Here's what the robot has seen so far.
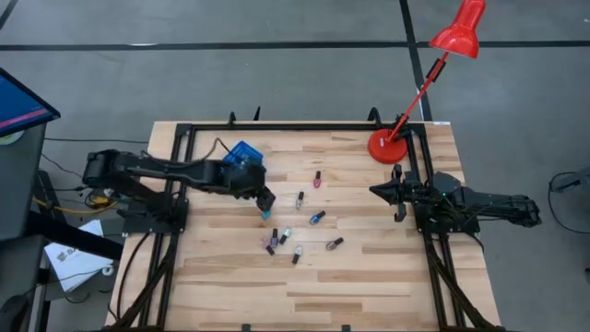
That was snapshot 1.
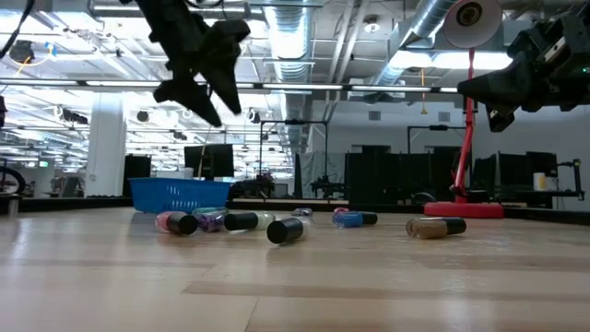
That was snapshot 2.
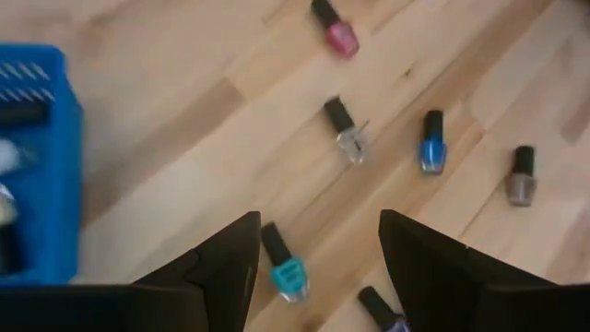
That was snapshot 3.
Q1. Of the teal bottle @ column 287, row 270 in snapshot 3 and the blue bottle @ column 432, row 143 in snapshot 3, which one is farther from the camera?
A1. Farther: the blue bottle

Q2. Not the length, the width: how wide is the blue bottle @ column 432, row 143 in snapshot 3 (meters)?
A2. Approximately 0.020 m.

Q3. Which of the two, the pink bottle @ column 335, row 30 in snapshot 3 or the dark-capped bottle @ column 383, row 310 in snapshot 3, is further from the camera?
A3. That's the pink bottle.

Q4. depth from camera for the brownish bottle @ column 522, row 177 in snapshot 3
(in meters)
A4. Its depth is about 0.293 m.

